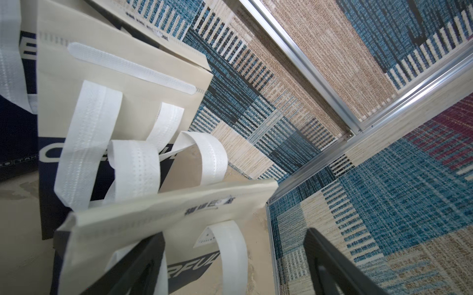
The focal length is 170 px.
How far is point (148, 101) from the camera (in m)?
0.157
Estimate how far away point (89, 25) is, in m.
0.107
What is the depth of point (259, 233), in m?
0.506
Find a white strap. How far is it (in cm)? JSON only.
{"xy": [99, 101], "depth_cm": 12.8}
